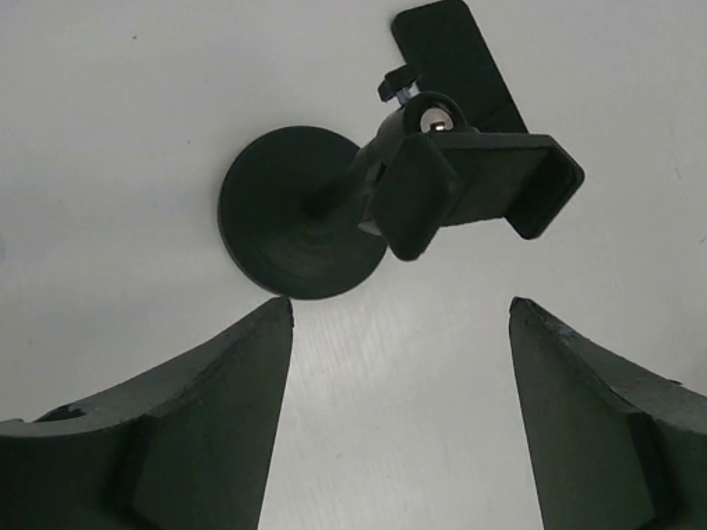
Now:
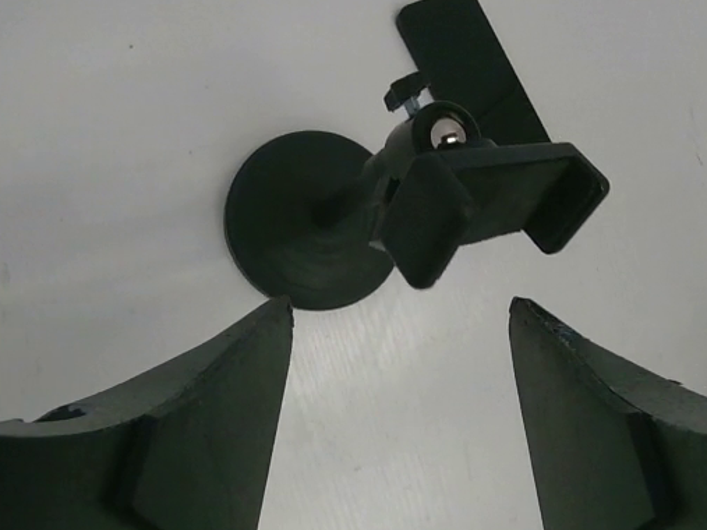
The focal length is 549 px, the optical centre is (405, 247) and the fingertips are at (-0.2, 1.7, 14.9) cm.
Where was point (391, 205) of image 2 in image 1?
[381, 184]
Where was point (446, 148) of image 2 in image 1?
[435, 132]
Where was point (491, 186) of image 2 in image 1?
[475, 167]
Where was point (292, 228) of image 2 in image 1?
[283, 218]
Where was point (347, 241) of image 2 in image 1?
[338, 231]
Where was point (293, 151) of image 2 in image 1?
[287, 145]
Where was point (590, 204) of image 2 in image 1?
[565, 193]
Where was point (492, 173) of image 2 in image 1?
[476, 155]
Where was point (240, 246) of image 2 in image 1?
[233, 235]
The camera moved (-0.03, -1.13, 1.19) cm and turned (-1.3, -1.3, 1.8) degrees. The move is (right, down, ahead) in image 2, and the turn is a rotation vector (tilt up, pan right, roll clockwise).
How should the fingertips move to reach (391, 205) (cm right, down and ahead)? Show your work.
Match in image 1: (381, 184)
Lens distortion: small
Without the rotation = (381, 184) rotated by (1.3, 1.3, -1.8) degrees = (391, 172)
Parallax in y = 172 − 205 = -33 px
Pixels from centre = 172 − 247 = -75 px
Depth = (focal length × move down − pixels from centre × move ahead) / parallax = (549 × (-1.13) − (-75) × 1.19) / (-33) = (-620.37 − (-89.25)) / (-33) = -531.12 / (-33) = 16.1 cm
Right of the camera = (x − centre x) × depth / focal length = (391 − 405) × 16.1 / 549 = -0.4 cm
Down from the camera = (y − centre y) × depth / focal length = (205 − 247) × 16.1 / 549 = -1.2 cm
From the fingertips = (right, down, depth) − fingertips = (-0.4, -1.2, 16.1) − (-0.2, 1.7, 14.9) = (-0.2, -2.9, 1.2) cm
Between the fingers? no
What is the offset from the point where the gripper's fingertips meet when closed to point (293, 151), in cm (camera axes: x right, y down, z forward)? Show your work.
Match in image 1: (287, 145)
Lens distortion: small
Without the rotation = (287, 145) rotated by (1.3, 1.3, -1.8) degrees = (296, 136)
Parallax in y = 136 − 151 = -15 px
Pixels from centre = 136 − 247 = -111 px
Depth = (focal length × move down − pixels from centre × move ahead) / parallax = (549 × (-1.13) − (-111) × 1.19) / (-15) = (-620.37 − (-132.09)) / (-15) = -488.28 / (-15) = 32.6 cm
Right of the camera = (x − centre x) × depth / focal length = (293 − 405) × 32.6 / 549 = -6.7 cm
Down from the camera = (y − centre y) × depth / focal length = (151 − 247) × 32.6 / 549 = -5.7 cm
From the fingertips = (right, down, depth) − fingertips = (-6.7, -5.7, 32.6) − (-0.2, 1.7, 14.9) = (-6.5, -7.4, 17.7) cm
Between the fingers? no
